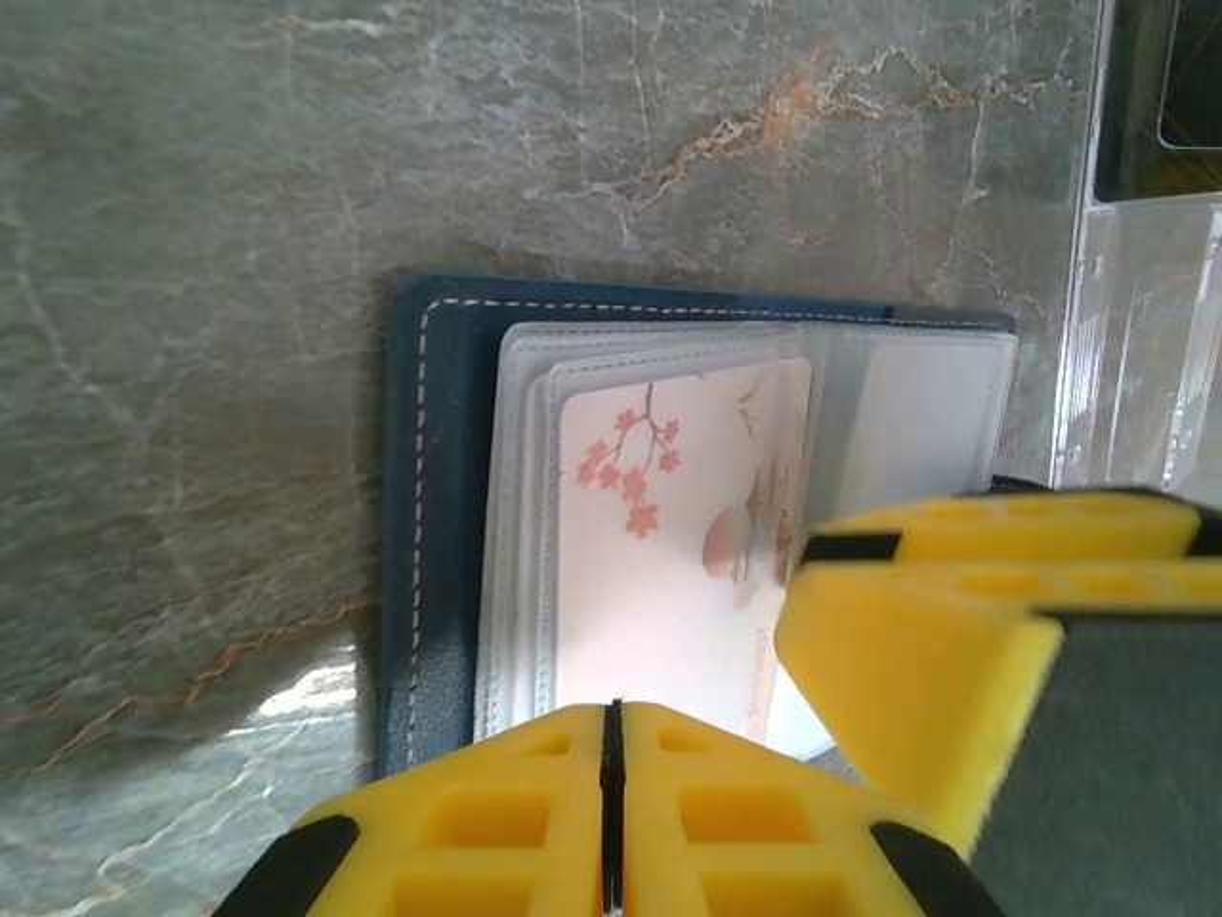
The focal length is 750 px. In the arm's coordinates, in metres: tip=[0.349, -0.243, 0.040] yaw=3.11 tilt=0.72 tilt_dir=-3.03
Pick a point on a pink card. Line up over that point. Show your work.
Pink card: at (680, 469)
Spot straight below the gripper: (520, 665)
Gap right in the picture ≈ 0.033 m
Gap up in the picture ≈ 0.022 m
Picture right, in the arm's axes = (cos(yaw), sin(yaw)) = (cos(3.11), sin(3.11)) = (-1.000, 0.032)
Picture up, in the arm's axes = (-sin(yaw), cos(yaw)) = (-0.032, -1.000)
Move = gap right * picture right + gap up * picture up = 0.033 * (-1.000, 0.032) + 0.022 * (-0.032, -1.000) = (-0.034, -0.021) m
Target = tip + move = (0.349, -0.243) + (-0.034, -0.021) = (0.315, -0.264) m
Distance to move = sqrt((-0.034)^2 + (-0.021)^2) = 0.040 m
Already lined up (within 0.02 m)? 0.040 >= 0.02, so no
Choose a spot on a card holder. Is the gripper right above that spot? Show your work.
Card holder: at (447, 329)
Spot straight below the gripper: (520, 665)
Gap right in the picture ≈ -0.005 m
Gap up in the picture ≈ 0.049 m
Picture right, in the arm's axes = (cos(yaw), sin(yaw)) = (cos(3.11), sin(3.11)) = (-1.000, 0.032)
Picture up, in the arm's axes = (-sin(yaw), cos(yaw)) = (-0.032, -1.000)
Move = gap right * picture right + gap up * picture up = -0.005 * (-1.000, 0.032) + 0.049 * (-0.032, -1.000) = (0.003, -0.049) m
Target = tip + move = (0.349, -0.243) + (0.003, -0.049) = (0.352, -0.292) m
Distance to move = sqrt(0.003^2 + (-0.049)^2) = 0.049 m
Lined up (within 0.02 m)? 0.049 >= 0.02, so no
